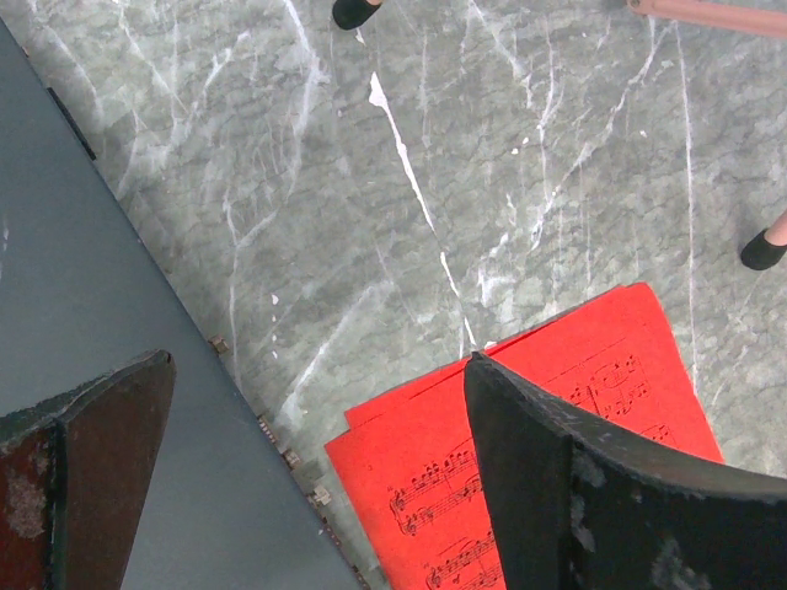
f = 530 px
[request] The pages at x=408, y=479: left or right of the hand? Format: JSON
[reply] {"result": "right"}
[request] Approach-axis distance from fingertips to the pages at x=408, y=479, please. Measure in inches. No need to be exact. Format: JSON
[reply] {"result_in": 1}
